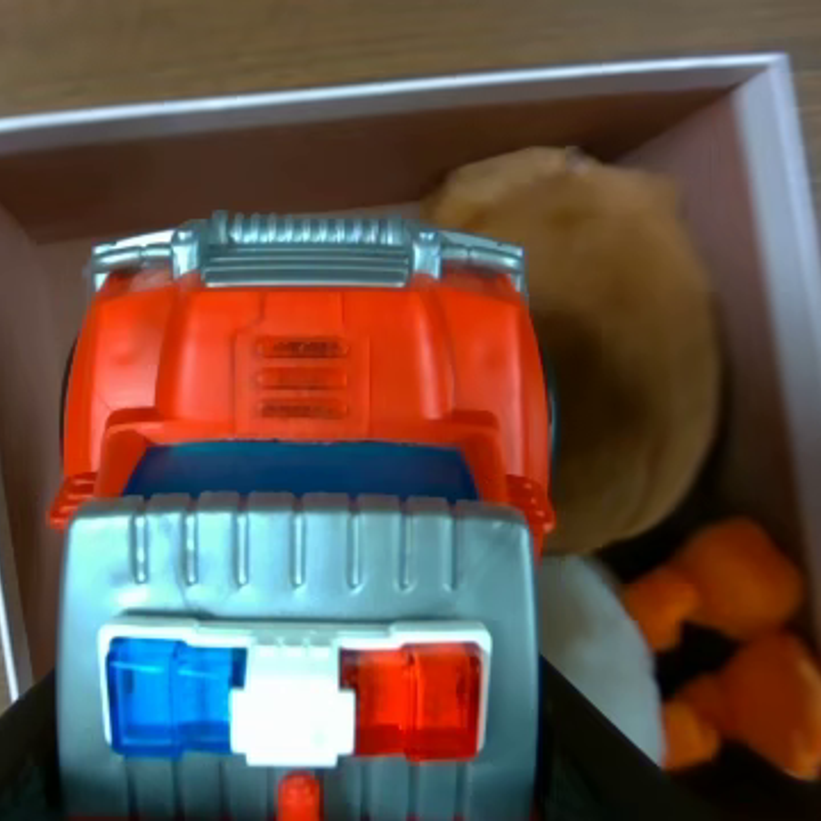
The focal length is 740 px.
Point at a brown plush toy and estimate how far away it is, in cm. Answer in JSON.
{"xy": [587, 213], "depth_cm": 17.4}
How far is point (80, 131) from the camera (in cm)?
15.5
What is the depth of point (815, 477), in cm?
17.9
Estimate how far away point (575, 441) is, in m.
0.175
